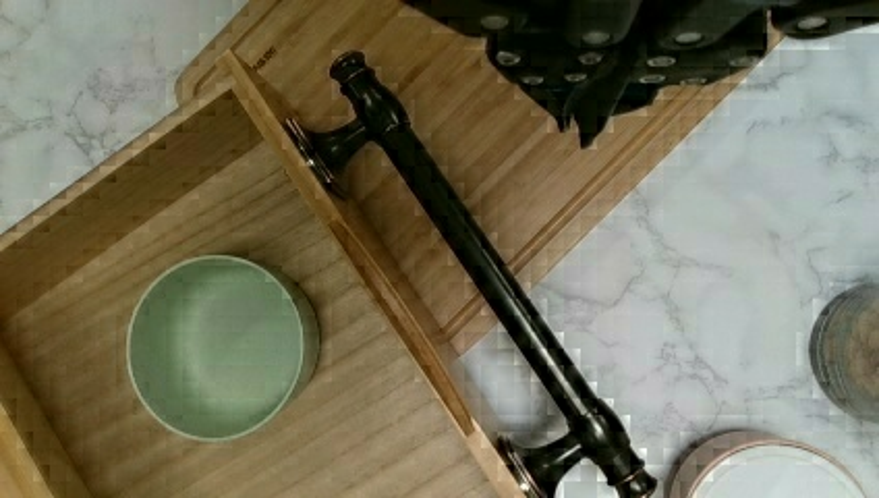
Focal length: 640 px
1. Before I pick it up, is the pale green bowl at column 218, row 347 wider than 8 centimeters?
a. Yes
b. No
a.
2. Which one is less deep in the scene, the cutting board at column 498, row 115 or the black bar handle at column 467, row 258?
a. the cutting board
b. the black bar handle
b.
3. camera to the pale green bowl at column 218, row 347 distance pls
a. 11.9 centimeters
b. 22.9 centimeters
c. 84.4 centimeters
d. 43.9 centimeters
d.
